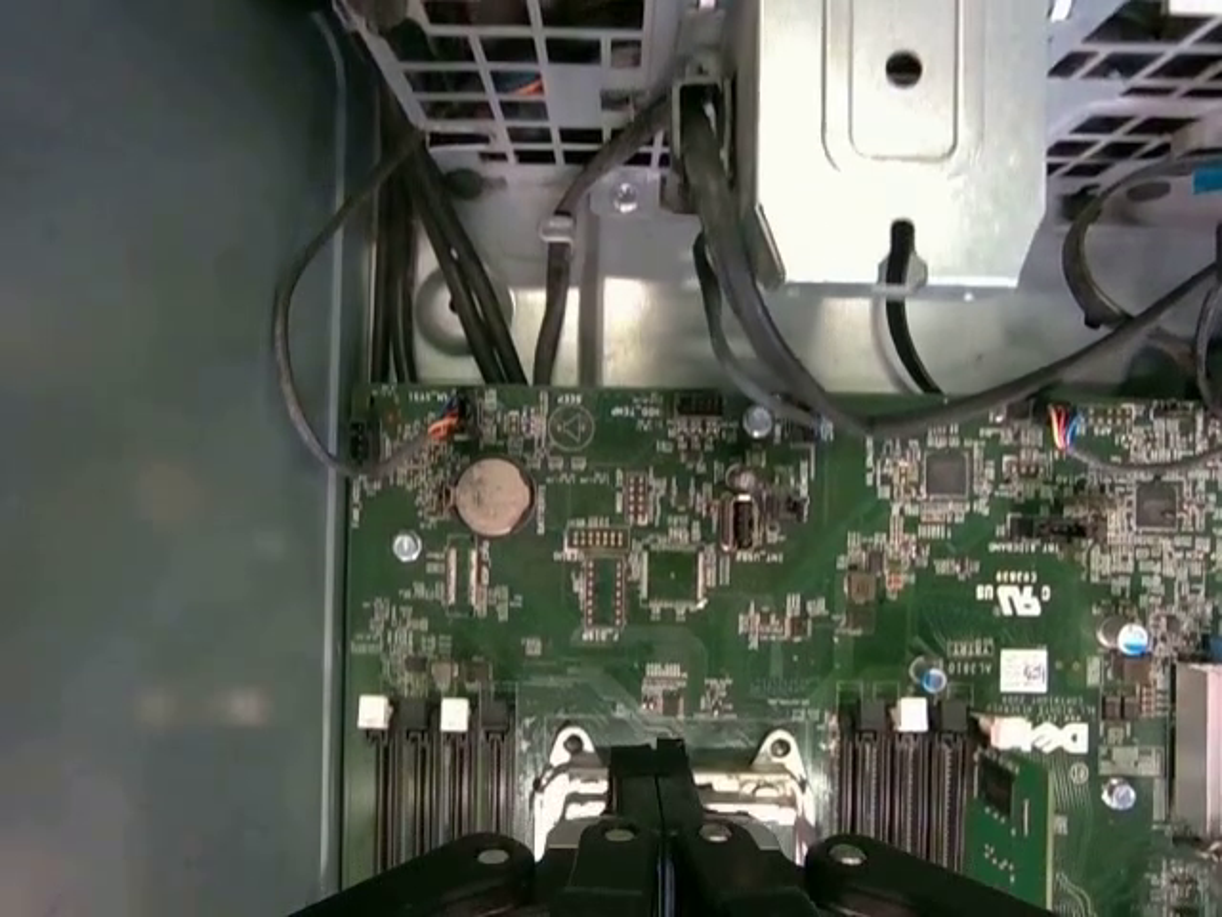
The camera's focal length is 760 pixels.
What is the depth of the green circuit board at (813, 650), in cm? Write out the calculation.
Physical size: about 22.6 cm
Endpoints: (347, 630), (1175, 666)
Apparent size = sqrt((1175 - 347)^2 + (666 - 630)^2) = 829 px
Depth = focal length * physical size / apparent size = 760 * 22.6 / 829 = 20.7 cm
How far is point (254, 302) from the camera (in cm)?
15.5
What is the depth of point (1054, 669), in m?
0.20
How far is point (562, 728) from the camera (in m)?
0.20
